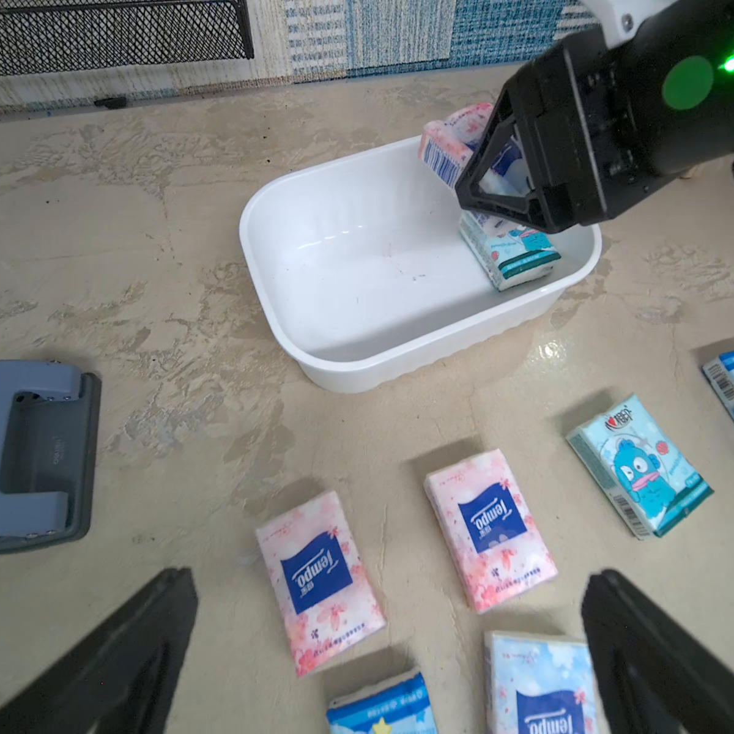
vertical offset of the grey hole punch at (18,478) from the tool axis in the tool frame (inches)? 3.6 down
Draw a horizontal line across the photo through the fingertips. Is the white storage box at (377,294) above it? Yes.
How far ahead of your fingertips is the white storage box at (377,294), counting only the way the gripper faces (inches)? 10.2
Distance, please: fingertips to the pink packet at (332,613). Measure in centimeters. 14.4
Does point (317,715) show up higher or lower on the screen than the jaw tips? Lower.
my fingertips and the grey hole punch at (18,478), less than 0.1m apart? No.
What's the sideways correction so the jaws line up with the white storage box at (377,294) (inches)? 0.5 left
